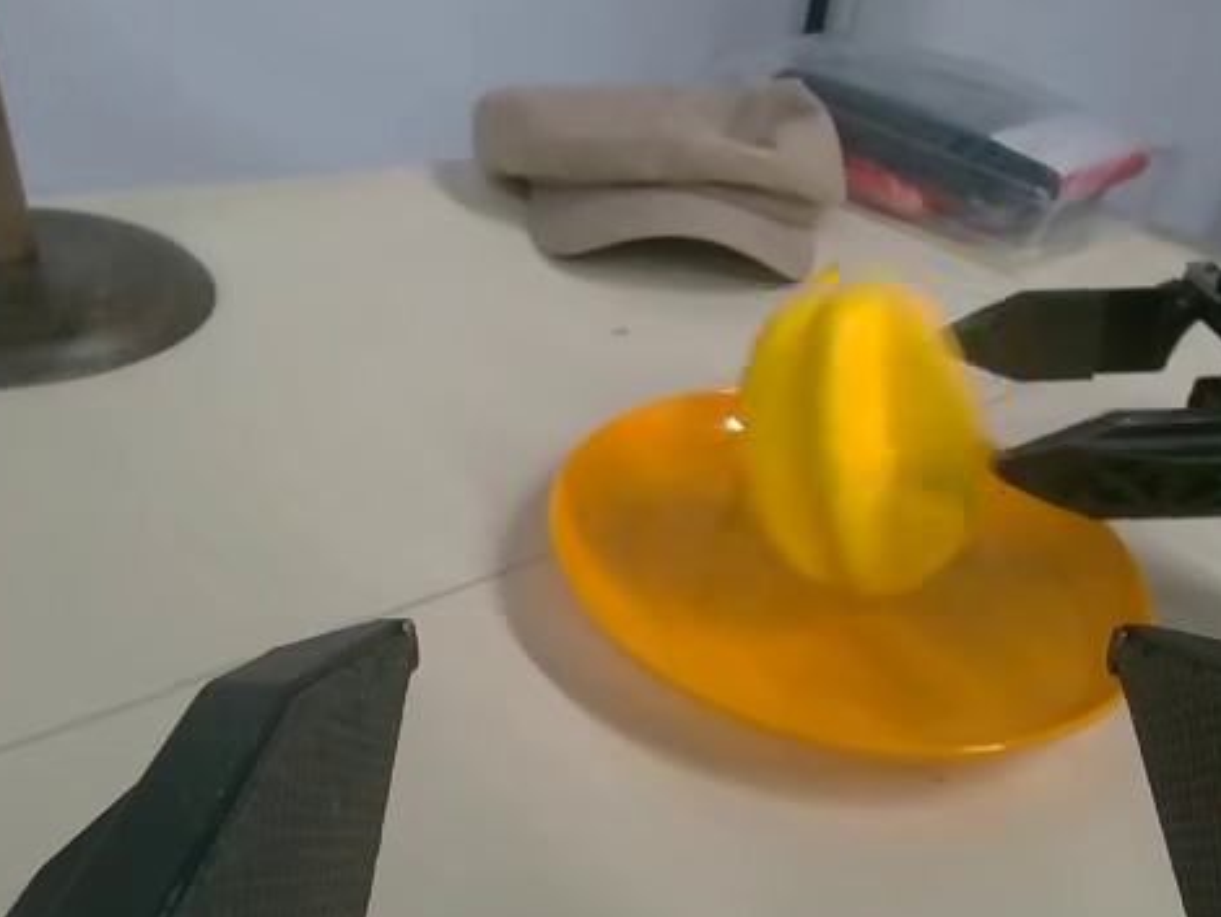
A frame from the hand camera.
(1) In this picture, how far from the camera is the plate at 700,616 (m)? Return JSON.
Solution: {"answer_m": 0.307}
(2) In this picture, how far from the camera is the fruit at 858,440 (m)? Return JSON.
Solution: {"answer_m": 0.258}
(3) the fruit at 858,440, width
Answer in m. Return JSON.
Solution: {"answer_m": 0.061}
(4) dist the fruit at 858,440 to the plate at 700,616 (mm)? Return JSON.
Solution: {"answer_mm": 78}
